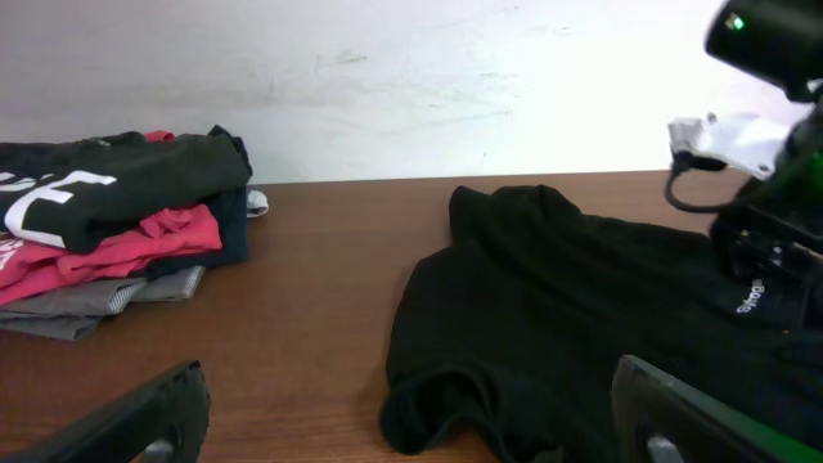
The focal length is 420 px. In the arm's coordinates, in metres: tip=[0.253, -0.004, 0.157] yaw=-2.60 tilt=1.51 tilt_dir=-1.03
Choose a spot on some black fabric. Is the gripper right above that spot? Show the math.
Black fabric: pixel (561, 290)
Where the gripper would land: below the picture
Offset right in the picture ~ 0.134 m
Offset up in the picture ~ 0.239 m
Picture right, in the arm's axes = (cos(yaw), sin(yaw)) = (cos(-2.60), sin(-2.60)) = (-0.857, -0.516)
Picture up, in the arm's axes = (-sin(yaw), cos(yaw)) = (0.516, -0.857)
Move = offset right * picture right + offset up * picture up = 0.134 * (-0.857, -0.516) + 0.239 * (0.516, -0.857) = (0.008, -0.274) m
New position = tip + move = (0.253, -0.004) + (0.008, -0.274) = (0.261, -0.278) m
Length of the move = sqrt(0.008**2 + (-0.274)**2) = 0.274 m
Lined up (within 0.02 m)? 0.274 >= 0.02, so no
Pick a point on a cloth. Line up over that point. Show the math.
Cloth: pixel (81, 187)
Where the gripper would land: below the picture
Offset right in the picture ~ -0.275 m
Offset up in the picture ~ 0.249 m
Picture right, in the arm's axes = (cos(yaw), sin(yaw)) = (cos(-2.60), sin(-2.60)) = (-0.857, -0.516)
Picture up, in the arm's axes = (-sin(yaw), cos(yaw)) = (0.516, -0.857)
Move = offset right * picture right + offset up * picture up = -0.275 * (-0.857, -0.516) + 0.249 * (0.516, -0.857) = (0.364, -0.071) m
New position = tip + move = (0.253, -0.004) + (0.364, -0.071) = (0.617, -0.075) m
Length of the move = sqrt(0.364**2 + (-0.071)**2) = 0.371 m
Lined up already (within 0.02 m)? 0.371 >= 0.02, so no
